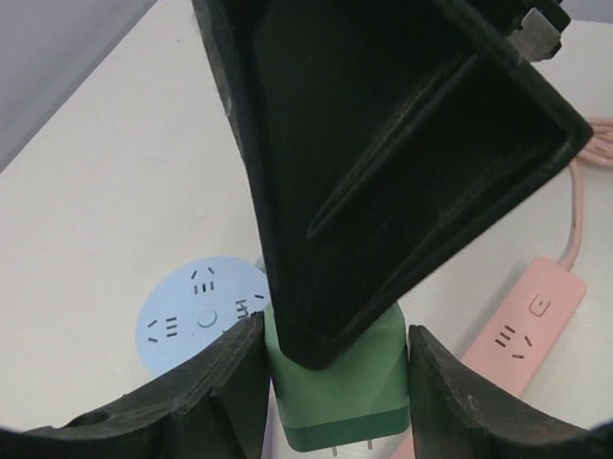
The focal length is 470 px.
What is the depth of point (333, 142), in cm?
9.1
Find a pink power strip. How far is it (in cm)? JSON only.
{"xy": [510, 348], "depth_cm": 31.5}
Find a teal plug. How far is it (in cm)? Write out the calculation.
Pixel: (351, 402)
Edge pixels: (273, 379), (406, 374)
Size in pixels = sqrt((406 - 273)**2 + (379 - 374)**2) = 133 px
Actual size ~ 3.8 cm
Depth = focal length * actual size / size in pixels = 470 * 3.8 / 133 = 13.4 cm
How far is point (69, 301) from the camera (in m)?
0.394
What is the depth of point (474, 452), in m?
0.062
